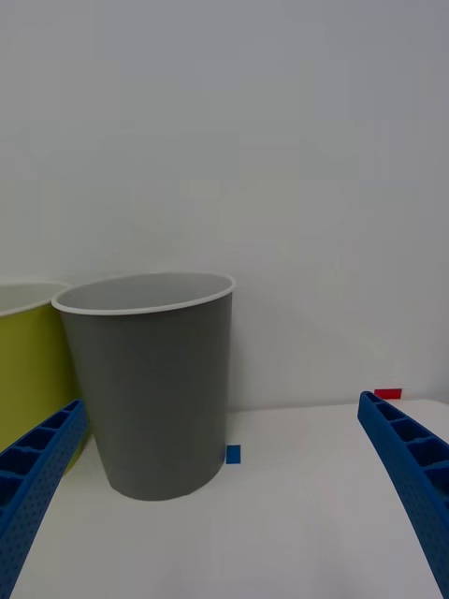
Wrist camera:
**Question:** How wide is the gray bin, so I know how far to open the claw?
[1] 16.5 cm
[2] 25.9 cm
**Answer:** [1]

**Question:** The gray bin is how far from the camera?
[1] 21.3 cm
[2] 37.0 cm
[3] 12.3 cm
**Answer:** [2]

